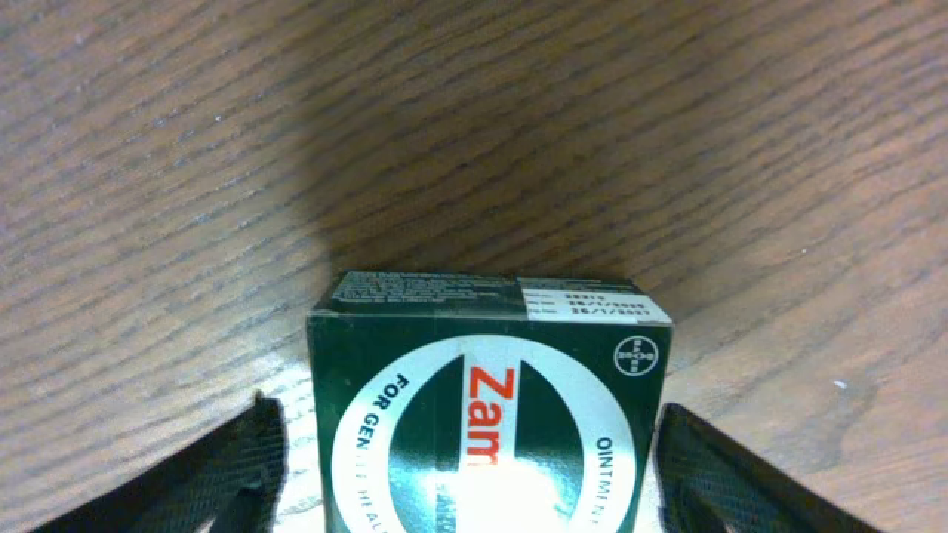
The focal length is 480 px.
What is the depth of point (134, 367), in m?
0.112
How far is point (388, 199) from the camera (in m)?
0.101
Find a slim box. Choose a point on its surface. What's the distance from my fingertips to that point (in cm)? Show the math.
Where the fingertips would meet: pixel (468, 440), depth: about 9.5 cm
Slim box: pixel (489, 376), depth: about 7.7 cm
Ahead = object depth - fingertip depth = 7.7 - 9.5 = -1.8 cm
Right of the fingertips: about 0.3 cm
Down from the fingertips: about -1.7 cm
Straight-line distance = sqrt(ahead^2 + right^2 + down^2) = sqrt((-1.8)^2 + 0.3^2 + (-1.7)^2) = 2.5 cm
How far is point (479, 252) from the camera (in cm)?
10.4
